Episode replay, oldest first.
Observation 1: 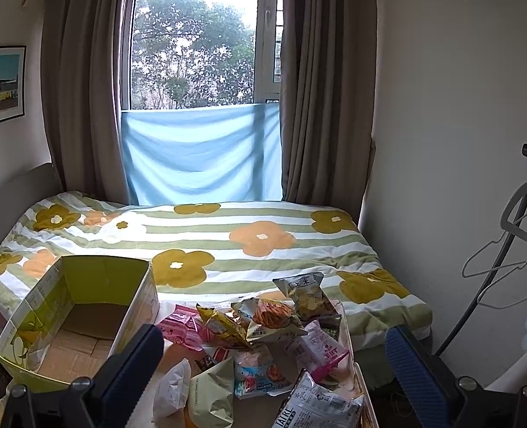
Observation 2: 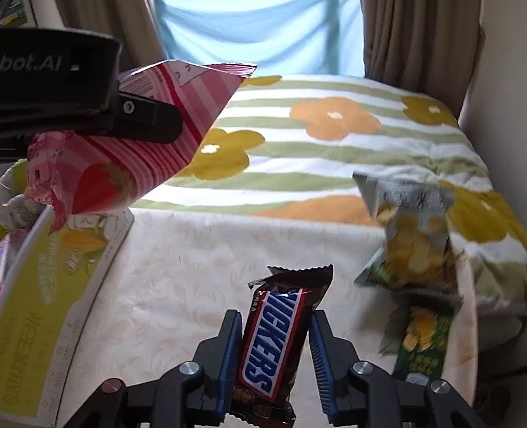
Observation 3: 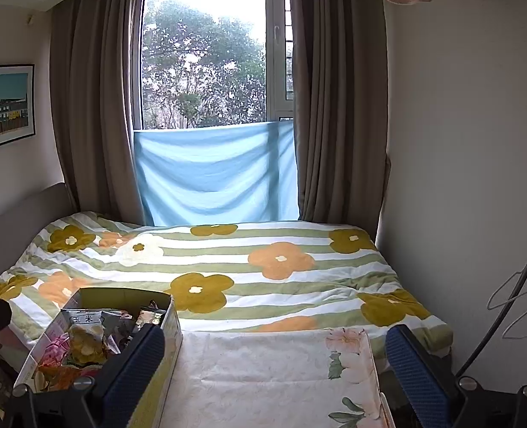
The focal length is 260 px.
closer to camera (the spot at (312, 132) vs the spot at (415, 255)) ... the spot at (415, 255)
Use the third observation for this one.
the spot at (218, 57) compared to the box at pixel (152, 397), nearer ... the box at pixel (152, 397)
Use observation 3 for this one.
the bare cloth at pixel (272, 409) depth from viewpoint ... 1 ft
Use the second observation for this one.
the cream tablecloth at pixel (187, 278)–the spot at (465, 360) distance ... 1 ft
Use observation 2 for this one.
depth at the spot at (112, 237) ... 1 ft
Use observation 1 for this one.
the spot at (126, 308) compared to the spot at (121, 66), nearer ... the spot at (126, 308)
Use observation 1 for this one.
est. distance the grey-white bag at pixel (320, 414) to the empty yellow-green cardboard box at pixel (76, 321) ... 2 ft
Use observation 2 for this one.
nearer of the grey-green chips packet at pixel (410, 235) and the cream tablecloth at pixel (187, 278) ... the grey-green chips packet
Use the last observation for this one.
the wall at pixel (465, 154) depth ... 2 ft
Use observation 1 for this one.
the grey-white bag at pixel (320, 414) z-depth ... 1 ft
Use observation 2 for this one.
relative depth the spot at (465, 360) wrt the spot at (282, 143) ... -2 ft
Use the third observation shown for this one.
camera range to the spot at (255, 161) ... 5 ft
